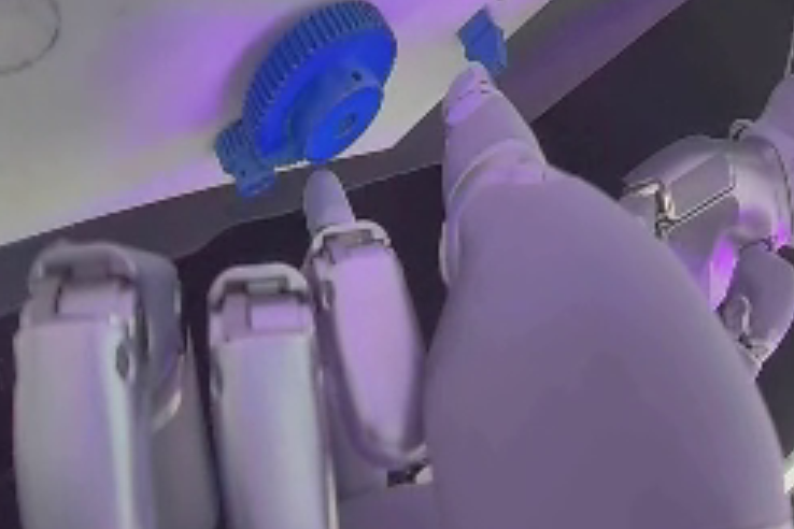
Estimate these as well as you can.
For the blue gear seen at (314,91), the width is 4 cm.
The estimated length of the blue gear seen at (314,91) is 8 cm.
